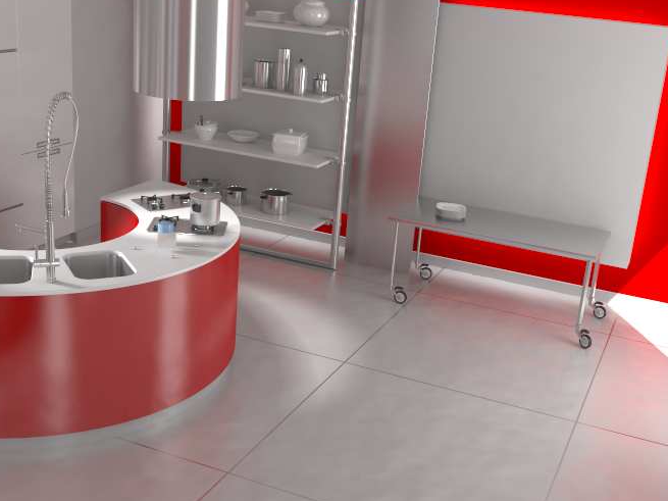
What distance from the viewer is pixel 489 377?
230 inches

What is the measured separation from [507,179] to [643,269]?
51.3 inches

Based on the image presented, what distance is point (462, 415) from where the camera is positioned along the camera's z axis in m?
5.32

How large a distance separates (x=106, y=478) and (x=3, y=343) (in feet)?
2.70

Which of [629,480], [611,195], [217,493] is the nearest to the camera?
[217,493]

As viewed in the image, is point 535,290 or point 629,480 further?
point 535,290

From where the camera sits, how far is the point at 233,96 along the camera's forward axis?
534cm

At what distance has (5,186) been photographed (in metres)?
6.83

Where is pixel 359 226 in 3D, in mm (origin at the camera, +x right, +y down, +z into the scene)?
(216, -207, 7631)

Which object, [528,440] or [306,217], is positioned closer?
[528,440]

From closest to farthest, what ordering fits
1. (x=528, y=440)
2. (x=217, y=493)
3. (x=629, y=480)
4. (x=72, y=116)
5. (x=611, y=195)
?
(x=217, y=493) < (x=629, y=480) < (x=528, y=440) < (x=611, y=195) < (x=72, y=116)

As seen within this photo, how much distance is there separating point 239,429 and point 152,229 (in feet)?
4.25

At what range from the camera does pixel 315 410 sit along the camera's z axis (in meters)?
5.25

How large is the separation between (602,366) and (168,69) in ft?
11.3

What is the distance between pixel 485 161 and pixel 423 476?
3.16 m

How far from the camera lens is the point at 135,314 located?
462cm

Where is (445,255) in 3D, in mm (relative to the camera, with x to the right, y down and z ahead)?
(960, 44, 7789)

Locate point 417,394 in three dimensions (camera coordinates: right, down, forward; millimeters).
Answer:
(513, 881, 5532)

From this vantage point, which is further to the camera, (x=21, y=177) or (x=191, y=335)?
(x=21, y=177)

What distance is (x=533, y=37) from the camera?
264 inches

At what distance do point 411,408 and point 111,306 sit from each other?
189 centimetres

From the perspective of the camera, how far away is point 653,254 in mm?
7071

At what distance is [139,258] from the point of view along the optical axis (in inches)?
192
